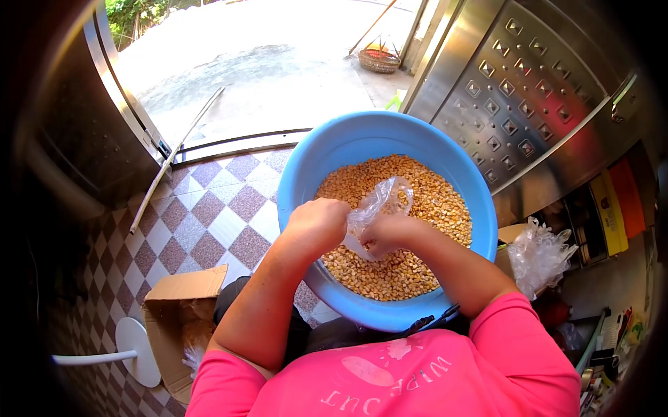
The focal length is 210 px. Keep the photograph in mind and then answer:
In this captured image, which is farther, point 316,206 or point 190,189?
point 190,189

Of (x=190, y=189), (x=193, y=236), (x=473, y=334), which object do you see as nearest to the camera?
(x=473, y=334)

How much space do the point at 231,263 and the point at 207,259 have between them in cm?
11.8

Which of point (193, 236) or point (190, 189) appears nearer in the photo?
point (193, 236)

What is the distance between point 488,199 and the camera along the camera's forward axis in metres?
0.418

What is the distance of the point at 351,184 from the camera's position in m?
0.533

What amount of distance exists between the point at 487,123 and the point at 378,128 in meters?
0.456

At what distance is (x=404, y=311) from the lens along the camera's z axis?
0.319 meters

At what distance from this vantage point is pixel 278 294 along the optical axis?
0.818 feet

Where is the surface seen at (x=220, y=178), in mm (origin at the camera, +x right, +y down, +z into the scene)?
(-586, -168, 867)

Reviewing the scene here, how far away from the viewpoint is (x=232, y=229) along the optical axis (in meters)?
0.789

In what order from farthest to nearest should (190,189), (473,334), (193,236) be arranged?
1. (190,189)
2. (193,236)
3. (473,334)

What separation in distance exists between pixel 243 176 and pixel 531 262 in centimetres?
114.6

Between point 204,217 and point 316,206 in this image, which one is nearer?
point 316,206

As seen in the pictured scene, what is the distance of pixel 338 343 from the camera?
0.287 meters

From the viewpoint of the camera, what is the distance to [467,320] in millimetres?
311

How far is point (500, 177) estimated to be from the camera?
636 millimetres

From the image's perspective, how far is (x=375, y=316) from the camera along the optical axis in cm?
29.6

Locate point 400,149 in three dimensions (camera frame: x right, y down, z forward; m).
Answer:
(0.141, -0.167, 0.525)

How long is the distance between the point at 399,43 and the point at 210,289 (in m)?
2.424

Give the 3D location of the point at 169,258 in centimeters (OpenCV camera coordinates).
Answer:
(-76.4, 19.3, 67.3)

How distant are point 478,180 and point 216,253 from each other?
3.046 feet

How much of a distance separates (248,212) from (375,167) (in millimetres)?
579
